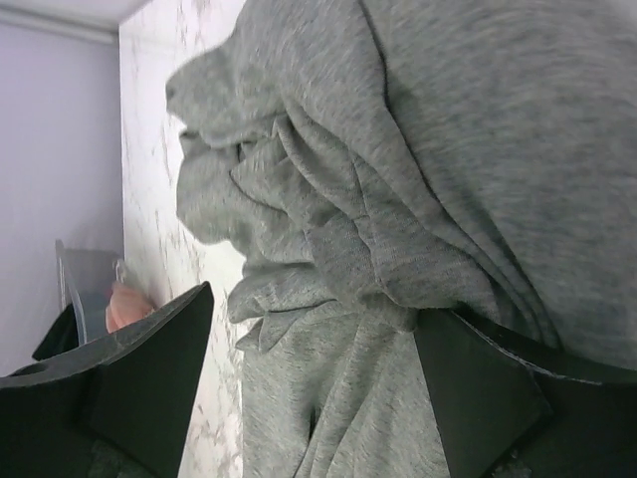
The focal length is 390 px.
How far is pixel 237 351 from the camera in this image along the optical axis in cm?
29.4

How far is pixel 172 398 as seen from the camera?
0.108m

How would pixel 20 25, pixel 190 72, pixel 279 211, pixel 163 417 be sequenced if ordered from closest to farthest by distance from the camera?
pixel 163 417 → pixel 279 211 → pixel 190 72 → pixel 20 25

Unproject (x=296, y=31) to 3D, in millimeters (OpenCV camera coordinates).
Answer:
(-8, -82, 152)

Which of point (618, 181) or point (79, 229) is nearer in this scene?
point (618, 181)

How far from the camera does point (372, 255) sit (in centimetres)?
12.7

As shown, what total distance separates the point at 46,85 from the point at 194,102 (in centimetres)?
48.7

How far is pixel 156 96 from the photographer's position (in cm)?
41.6

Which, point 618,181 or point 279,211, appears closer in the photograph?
point 618,181

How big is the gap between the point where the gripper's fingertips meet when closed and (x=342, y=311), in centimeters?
1.6

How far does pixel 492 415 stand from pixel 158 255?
434 mm

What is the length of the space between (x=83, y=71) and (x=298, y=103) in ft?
1.905

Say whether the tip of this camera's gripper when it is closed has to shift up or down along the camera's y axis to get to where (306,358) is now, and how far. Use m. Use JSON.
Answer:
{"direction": "down", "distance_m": 0.034}

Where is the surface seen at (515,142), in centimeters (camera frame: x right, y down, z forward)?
(5.3, -2.6, 10.2)

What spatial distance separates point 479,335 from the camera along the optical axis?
9.4 cm

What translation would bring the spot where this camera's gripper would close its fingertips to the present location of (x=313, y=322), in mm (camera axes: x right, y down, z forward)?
(0, 15, 18)

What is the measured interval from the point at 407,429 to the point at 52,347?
2.133 feet

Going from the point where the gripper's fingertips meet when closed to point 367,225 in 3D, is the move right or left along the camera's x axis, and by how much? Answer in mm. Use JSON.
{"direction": "right", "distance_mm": 19}

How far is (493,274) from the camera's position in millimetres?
110

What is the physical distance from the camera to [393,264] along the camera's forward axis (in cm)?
12.0

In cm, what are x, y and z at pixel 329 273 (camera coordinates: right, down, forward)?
(0.5, 1.2, 14.2)

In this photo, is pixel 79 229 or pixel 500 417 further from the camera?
pixel 79 229

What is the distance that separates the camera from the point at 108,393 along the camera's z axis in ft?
0.247

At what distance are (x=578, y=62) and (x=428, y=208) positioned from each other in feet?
0.169

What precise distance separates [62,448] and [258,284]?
0.425ft

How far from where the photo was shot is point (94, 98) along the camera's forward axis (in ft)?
1.959

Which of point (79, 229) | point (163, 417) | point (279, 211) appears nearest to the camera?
point (163, 417)
